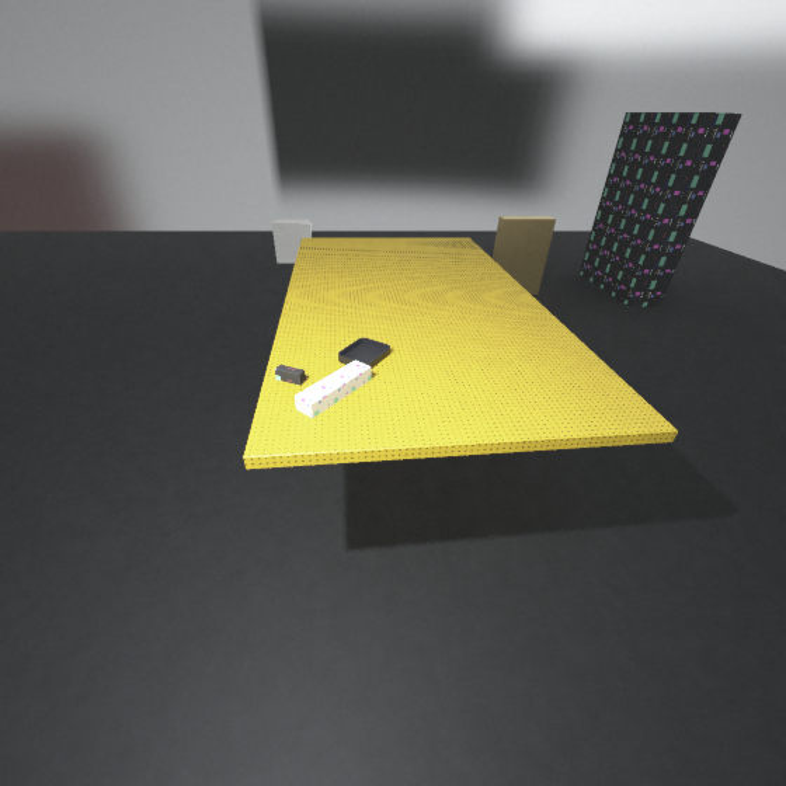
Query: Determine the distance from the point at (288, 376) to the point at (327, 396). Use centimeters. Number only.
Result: 12.6
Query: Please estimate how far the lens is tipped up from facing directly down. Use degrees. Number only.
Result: 55
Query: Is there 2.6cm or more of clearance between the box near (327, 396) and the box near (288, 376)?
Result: Yes
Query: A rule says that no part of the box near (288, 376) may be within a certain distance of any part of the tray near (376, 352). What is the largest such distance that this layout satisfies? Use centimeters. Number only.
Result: 10.1
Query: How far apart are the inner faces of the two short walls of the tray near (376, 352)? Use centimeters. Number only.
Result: 9.9
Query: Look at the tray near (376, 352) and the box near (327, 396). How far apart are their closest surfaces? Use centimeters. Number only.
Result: 1.7
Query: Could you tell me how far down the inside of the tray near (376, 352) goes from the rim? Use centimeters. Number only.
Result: 1.4
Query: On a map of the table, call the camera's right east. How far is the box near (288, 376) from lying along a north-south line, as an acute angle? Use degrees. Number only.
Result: 71
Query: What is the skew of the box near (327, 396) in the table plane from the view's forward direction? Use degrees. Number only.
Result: 36
